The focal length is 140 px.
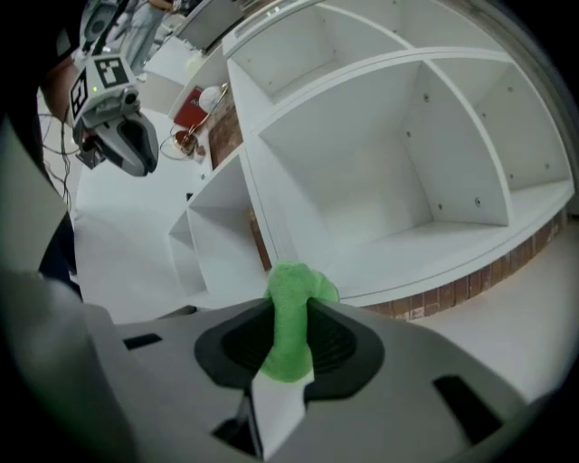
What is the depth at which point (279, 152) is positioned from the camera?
246 mm

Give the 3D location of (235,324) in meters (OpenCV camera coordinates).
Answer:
(-0.029, 0.049, 0.061)

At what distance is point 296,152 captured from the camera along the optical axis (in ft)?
0.906

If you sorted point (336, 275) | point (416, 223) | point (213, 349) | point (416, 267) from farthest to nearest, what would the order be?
1. point (416, 223)
2. point (336, 275)
3. point (416, 267)
4. point (213, 349)

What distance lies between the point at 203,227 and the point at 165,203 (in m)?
0.347

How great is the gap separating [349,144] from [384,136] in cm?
10.2

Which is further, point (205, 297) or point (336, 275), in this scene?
point (205, 297)

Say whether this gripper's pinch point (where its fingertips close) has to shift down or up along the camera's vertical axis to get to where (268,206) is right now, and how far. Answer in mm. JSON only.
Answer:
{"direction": "up", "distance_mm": 89}

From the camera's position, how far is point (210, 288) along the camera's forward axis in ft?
1.051

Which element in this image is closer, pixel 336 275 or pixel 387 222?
pixel 336 275

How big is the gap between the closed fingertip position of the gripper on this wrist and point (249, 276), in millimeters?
383

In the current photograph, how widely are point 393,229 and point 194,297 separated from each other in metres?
0.671

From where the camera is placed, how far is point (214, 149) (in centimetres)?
67.2

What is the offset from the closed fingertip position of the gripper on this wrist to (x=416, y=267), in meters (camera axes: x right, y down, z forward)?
(0.158, -0.009, 0.023)

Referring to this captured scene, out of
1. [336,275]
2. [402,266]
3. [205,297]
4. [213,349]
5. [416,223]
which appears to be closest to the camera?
[213,349]

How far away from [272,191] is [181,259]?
1.770 feet

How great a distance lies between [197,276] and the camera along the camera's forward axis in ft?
1.655

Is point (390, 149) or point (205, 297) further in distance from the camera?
point (205, 297)

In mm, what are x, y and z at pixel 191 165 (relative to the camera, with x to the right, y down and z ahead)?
(-565, -373, 625)

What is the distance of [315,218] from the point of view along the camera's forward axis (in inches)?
12.69

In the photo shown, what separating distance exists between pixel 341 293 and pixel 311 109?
0.269 meters

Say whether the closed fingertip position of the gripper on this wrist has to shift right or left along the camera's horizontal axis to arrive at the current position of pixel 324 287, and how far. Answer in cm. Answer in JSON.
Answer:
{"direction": "right", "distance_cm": 3.5}

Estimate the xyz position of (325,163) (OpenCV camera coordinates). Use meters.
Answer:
(0.096, -0.195, 0.362)

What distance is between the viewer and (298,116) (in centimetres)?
17.7

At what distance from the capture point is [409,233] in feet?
0.843

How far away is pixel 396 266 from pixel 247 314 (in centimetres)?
19.1

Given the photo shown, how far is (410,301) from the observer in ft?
1.147
